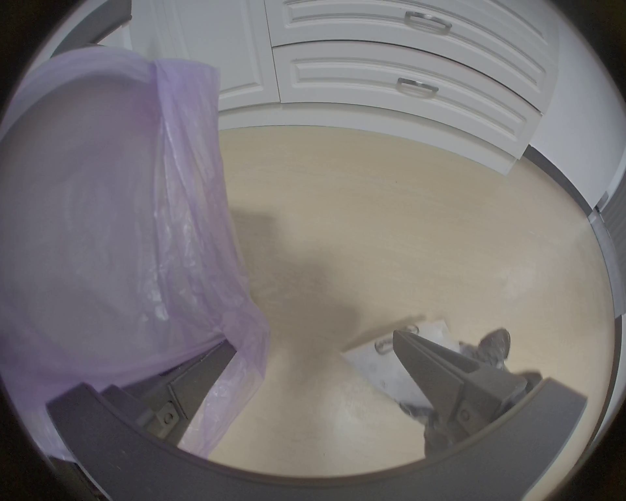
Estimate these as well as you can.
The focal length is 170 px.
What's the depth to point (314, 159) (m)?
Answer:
0.369 m
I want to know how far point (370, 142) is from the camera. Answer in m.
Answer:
0.408 m
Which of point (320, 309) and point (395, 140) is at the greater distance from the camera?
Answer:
point (395, 140)
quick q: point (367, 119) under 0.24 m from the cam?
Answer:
no
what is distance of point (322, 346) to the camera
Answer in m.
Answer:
0.176 m
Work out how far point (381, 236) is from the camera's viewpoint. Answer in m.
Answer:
0.248 m
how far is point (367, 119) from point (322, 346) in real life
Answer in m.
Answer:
0.580 m
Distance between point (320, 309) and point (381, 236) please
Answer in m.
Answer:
0.142 m
